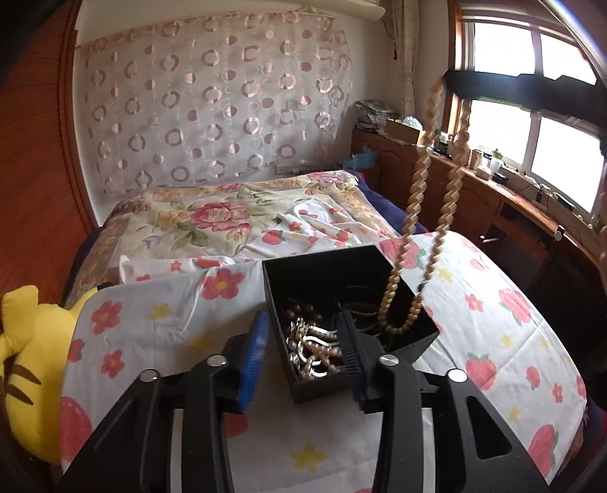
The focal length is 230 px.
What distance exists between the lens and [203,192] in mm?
1135

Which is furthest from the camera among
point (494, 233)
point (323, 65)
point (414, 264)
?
point (323, 65)

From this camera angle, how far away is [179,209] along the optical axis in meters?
0.969

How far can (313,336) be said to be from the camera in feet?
0.646

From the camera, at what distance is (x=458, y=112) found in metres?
1.339

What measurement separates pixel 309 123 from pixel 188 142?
1.025m

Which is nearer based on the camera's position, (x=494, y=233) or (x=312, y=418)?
(x=312, y=418)

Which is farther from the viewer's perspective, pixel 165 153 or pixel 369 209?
pixel 165 153

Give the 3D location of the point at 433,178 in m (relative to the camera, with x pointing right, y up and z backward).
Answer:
(0.866, 0.528, -1.313)

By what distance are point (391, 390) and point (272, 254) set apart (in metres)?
0.702

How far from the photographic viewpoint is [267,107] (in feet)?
5.239

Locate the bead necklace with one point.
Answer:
(417, 189)

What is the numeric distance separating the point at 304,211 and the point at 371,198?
38.9 cm

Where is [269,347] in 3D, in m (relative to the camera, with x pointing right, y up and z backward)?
(-0.033, -0.087, -0.213)

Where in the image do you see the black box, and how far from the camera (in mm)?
(323, 264), 243 mm

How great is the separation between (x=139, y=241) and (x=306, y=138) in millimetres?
1632

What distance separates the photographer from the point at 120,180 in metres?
1.433

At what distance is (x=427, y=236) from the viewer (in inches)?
15.21

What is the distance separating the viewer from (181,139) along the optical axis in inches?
58.73
